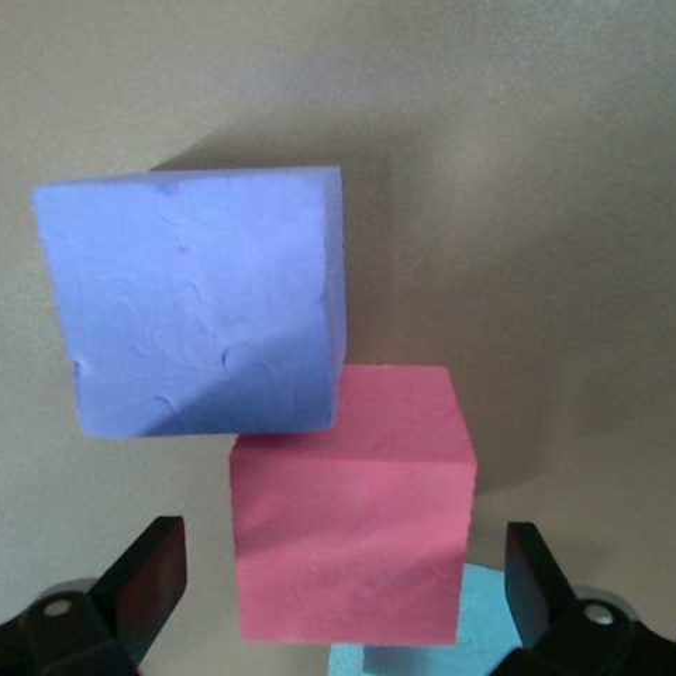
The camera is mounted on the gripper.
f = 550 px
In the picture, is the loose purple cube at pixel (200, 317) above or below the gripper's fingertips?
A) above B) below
A)
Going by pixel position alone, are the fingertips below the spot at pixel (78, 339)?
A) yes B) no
A)
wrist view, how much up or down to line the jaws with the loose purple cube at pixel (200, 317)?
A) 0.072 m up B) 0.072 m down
A)
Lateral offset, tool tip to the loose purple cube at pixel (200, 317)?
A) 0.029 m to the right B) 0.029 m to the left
B)
